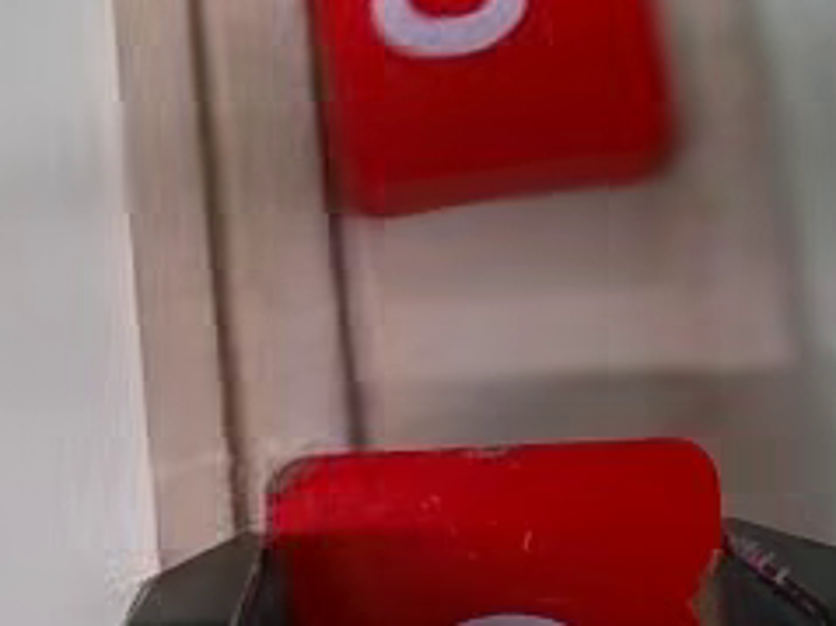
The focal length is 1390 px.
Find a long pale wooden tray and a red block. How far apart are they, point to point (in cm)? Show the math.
Long pale wooden tray: pixel (631, 309), depth ≈ 13.3 cm
Red block: pixel (480, 1), depth ≈ 13.1 cm
Difference in the image plane ≈ 3.2 cm
Depth difference = 13.3 - 13.1 = 0.2 cm
Straight-line distance = √(difference in the image plane² + depth difference²) = √(3.2² + 0.2²) = 3.2 cm
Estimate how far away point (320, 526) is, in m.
0.094
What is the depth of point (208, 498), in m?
0.131
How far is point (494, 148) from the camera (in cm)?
12.8
